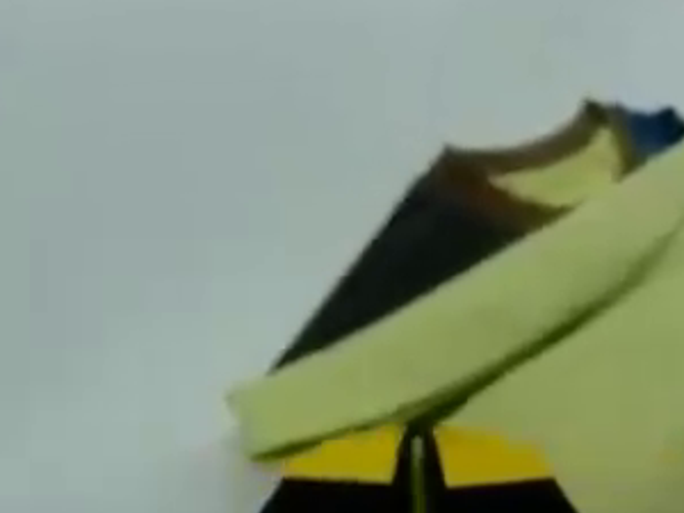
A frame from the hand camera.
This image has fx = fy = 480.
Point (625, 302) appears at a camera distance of 17.3 cm.
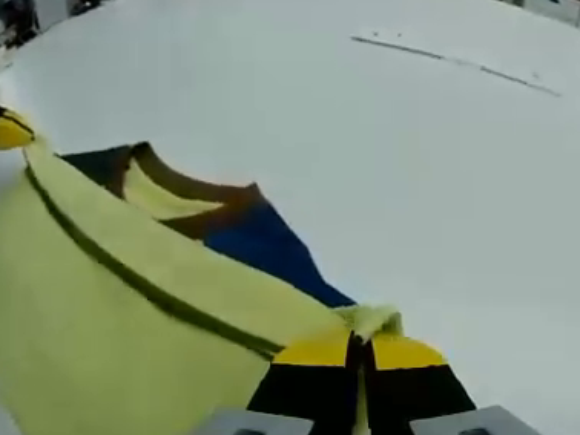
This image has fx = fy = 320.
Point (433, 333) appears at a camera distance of 14.1 cm.
